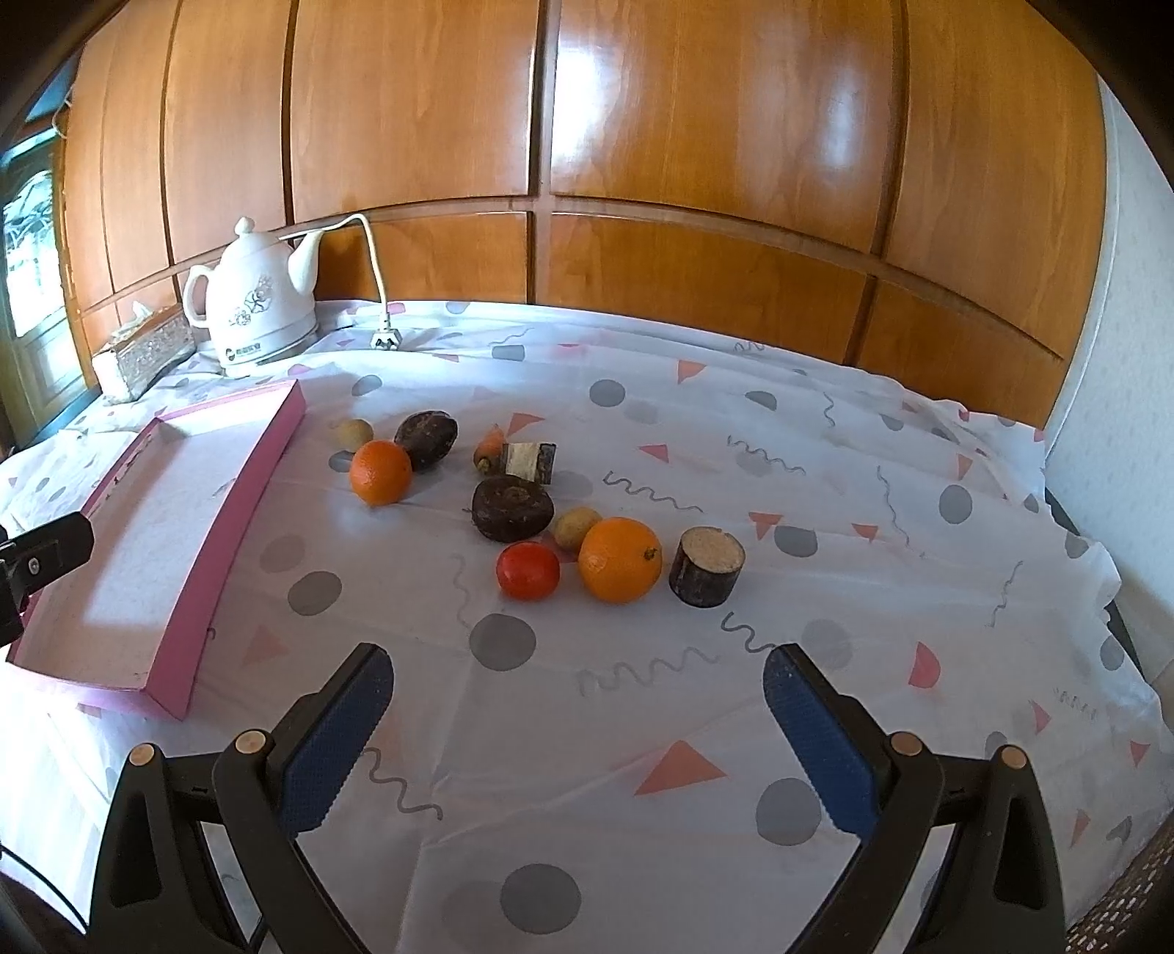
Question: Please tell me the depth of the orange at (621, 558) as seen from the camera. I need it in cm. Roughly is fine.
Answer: 20 cm or so.

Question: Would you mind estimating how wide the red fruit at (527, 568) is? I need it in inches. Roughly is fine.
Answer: Something like 1 in.

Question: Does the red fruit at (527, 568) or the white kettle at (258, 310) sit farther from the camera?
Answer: Probably the white kettle.

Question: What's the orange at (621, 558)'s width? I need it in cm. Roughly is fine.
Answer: About 4 cm across.

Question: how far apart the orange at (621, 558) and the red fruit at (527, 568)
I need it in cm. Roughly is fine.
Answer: Somewhere around 4 cm.

